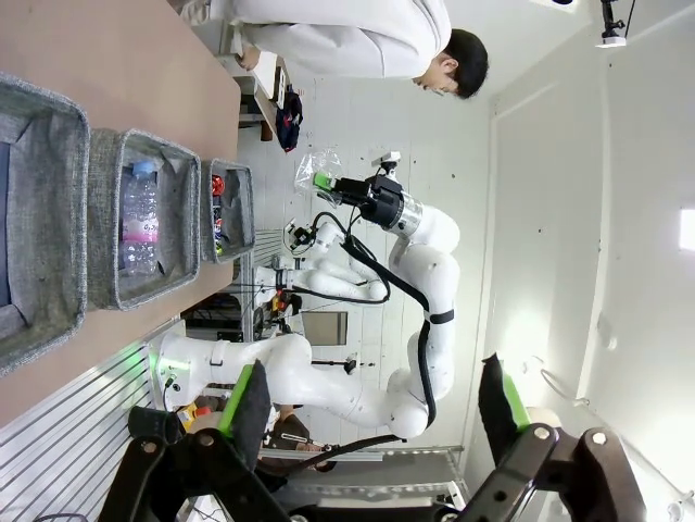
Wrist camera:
What is the true 3D distance from the point at (383, 112) to the point at (12, 255)?

3.605 meters

What is the true 3D distance from the point at (217, 85) to the point at (236, 133)?

0.213 meters

What is the true 3D distance from the point at (614, 206) to the point at (250, 241)?

1.926 meters

How far from the camera would you say the point at (236, 133) is?

1.086 meters

Relative to the point at (12, 255), how far back does the point at (217, 85) sit?

0.593 meters

What's the z-distance of the point at (250, 241) from the camera?

1.041 meters

Which of the point at (299, 237) and the point at (383, 112) is at the front, depth-wise?

the point at (299, 237)

